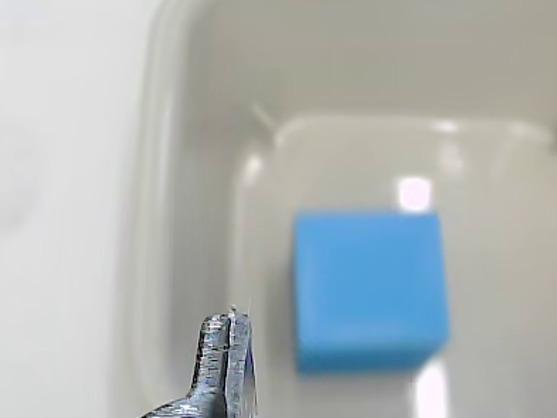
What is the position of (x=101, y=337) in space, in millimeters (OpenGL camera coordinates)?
(-66, -48, -356)

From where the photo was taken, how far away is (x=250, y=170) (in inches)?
14.83

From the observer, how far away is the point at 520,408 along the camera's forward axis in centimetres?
34.2

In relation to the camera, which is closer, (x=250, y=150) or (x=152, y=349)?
(x=152, y=349)

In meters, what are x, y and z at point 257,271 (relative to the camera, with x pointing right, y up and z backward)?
(-0.008, -0.023, -0.362)

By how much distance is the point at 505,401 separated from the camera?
34.3 cm

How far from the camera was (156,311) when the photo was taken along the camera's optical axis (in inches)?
10.86

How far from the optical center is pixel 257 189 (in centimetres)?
37.6

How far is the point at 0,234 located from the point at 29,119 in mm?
51

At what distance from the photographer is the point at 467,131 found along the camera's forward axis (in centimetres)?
37.9

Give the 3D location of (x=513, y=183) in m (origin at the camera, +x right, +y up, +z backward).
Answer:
(0.092, 0.010, -0.377)

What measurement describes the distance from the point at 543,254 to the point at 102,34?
0.667ft

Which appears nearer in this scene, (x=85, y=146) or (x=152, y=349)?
(x=152, y=349)

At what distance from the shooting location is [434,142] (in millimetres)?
380

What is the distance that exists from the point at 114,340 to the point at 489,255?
0.146 metres

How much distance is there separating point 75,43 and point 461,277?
18.7 centimetres

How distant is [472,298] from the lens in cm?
35.8

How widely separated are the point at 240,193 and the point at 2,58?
124 mm

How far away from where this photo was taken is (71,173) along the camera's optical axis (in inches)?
14.99

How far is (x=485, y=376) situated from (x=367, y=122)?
10.9 cm

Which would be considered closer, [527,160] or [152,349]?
[152,349]
